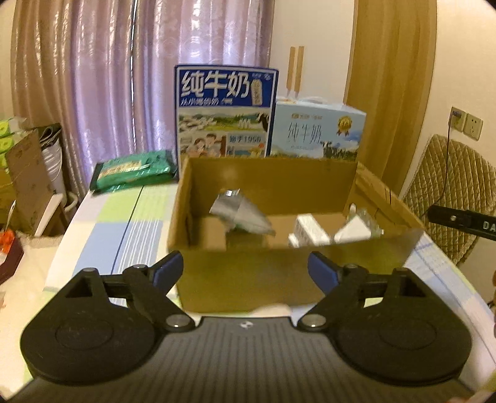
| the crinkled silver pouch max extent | 80 mm |
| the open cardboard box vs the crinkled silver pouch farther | the crinkled silver pouch |
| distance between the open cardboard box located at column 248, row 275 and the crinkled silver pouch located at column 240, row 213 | 80 mm |
